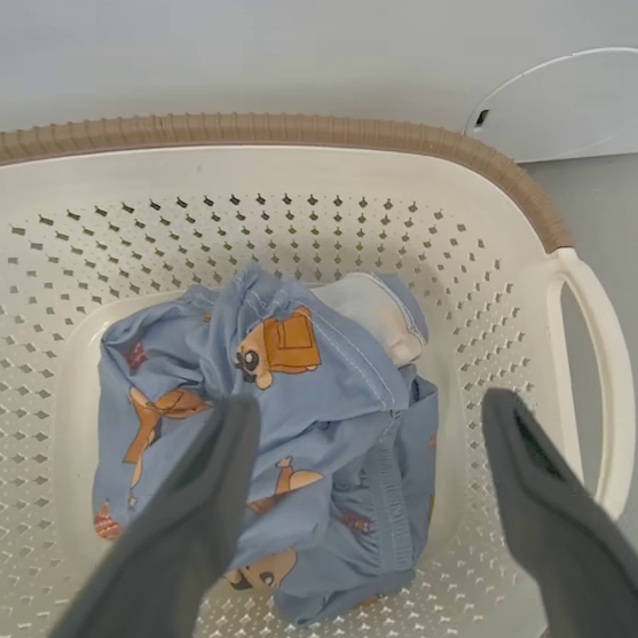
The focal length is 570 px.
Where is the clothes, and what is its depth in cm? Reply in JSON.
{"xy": [332, 368], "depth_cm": 24.8}
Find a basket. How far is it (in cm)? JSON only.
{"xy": [182, 127], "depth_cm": 24.2}
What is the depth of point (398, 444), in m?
0.309
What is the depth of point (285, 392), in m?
0.238
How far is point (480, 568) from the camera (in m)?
0.273
